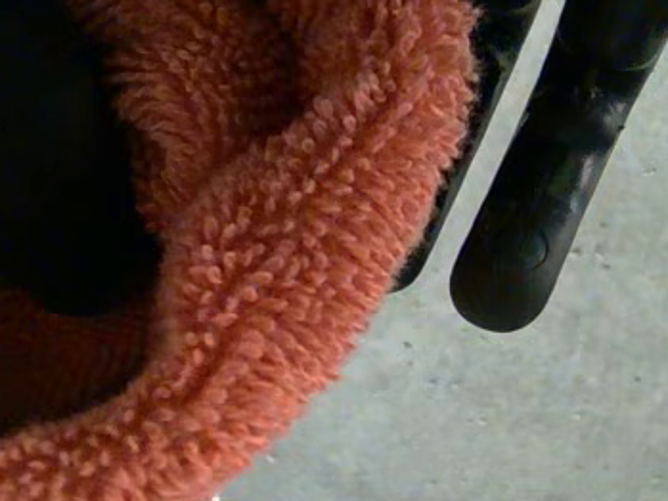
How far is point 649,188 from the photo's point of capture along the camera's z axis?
0.610 metres

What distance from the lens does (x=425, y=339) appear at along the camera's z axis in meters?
0.577

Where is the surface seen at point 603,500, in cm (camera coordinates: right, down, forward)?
(23.9, 22.3, 67.6)

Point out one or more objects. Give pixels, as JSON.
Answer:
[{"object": "fleece", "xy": [293, 180]}]

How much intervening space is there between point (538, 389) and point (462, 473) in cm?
9.3

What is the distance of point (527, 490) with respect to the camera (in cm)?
64.5

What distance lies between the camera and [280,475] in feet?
1.851

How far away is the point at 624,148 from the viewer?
1.946 ft

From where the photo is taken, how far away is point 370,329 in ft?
1.831

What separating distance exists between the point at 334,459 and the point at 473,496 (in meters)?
0.135

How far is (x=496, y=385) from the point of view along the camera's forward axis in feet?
1.995

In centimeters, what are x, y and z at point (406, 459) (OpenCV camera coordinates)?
(5.7, 16.7, 59.8)

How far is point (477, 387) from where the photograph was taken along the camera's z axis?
0.603m

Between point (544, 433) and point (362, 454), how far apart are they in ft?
0.531
